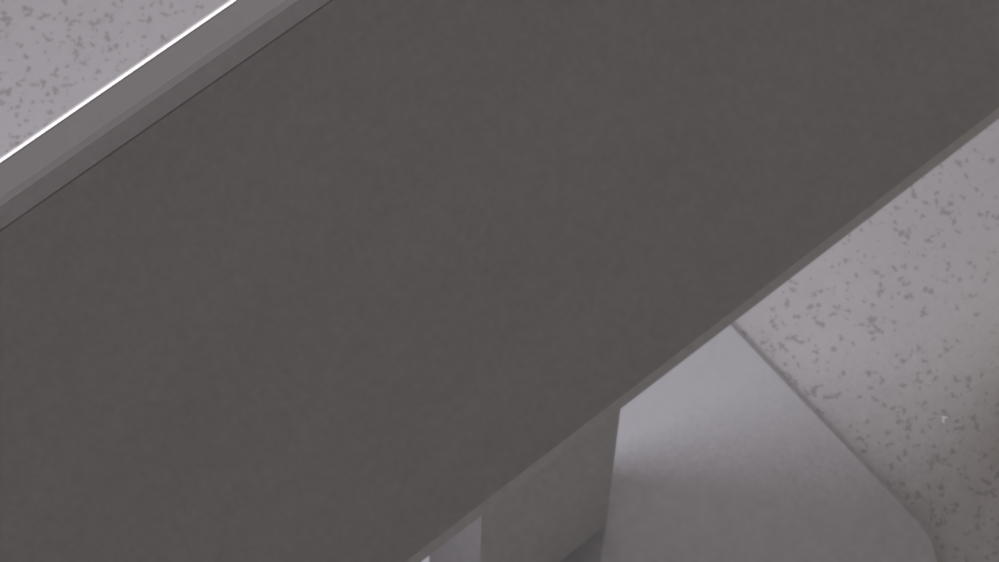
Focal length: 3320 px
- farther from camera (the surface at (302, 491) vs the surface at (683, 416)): surface at (683, 416)
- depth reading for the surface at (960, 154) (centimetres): 117.2
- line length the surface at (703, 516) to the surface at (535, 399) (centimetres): 19.7
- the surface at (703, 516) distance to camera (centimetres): 109.8
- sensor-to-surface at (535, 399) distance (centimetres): 91.6
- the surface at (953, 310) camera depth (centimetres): 114.5
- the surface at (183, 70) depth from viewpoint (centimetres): 63.0
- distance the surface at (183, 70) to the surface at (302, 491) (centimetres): 23.1
